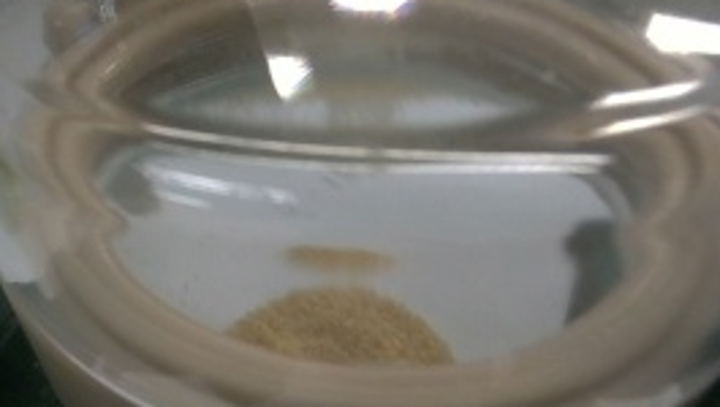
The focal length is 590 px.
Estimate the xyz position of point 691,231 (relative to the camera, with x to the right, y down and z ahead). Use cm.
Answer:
(10.8, 1.0, 20.7)

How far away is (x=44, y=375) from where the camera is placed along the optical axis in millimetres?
71

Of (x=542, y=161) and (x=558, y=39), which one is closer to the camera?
(x=542, y=161)

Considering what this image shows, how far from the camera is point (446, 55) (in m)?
0.24

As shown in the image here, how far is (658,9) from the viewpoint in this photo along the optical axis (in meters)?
0.29

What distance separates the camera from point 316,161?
212mm

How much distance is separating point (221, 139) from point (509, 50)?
0.12 meters

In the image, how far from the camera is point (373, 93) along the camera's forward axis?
232 millimetres

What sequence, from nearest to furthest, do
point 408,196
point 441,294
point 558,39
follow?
point 441,294 < point 408,196 < point 558,39

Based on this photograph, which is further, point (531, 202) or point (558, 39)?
point (558, 39)

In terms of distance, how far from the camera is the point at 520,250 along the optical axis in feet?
0.65

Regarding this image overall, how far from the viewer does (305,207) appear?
0.20 m

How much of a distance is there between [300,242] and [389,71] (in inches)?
3.31

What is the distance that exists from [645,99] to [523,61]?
0.164 feet

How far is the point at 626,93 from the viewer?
249mm

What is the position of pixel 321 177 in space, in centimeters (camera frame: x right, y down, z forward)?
(-1.4, -0.9, 20.9)

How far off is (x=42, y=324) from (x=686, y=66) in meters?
0.28
